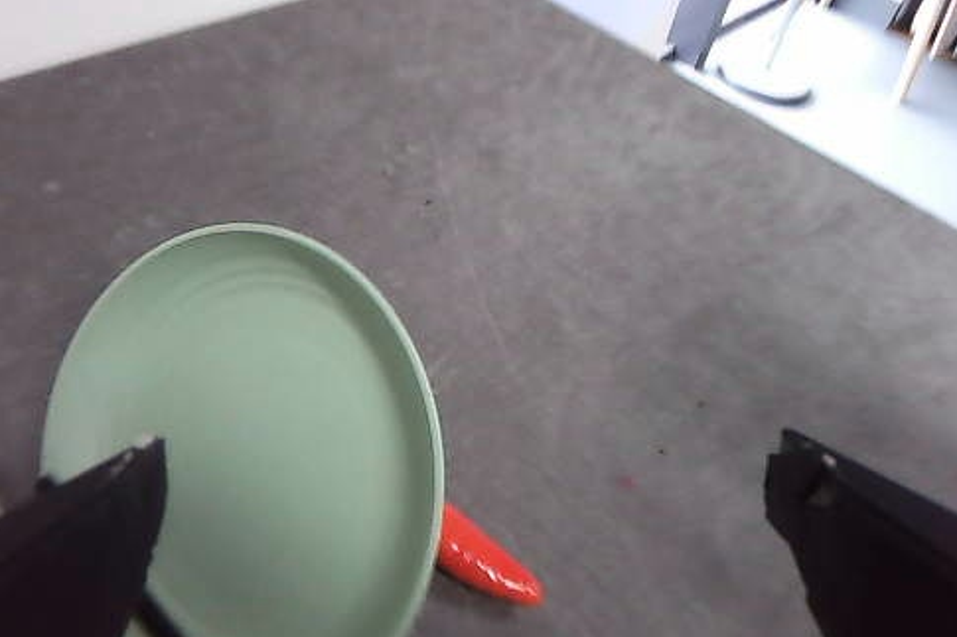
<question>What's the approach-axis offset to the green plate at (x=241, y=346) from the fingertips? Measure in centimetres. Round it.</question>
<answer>Looks like 24 cm.</answer>
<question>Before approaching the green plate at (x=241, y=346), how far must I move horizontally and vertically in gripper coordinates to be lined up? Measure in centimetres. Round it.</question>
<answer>Shift 10 cm left and 9 cm down.</answer>
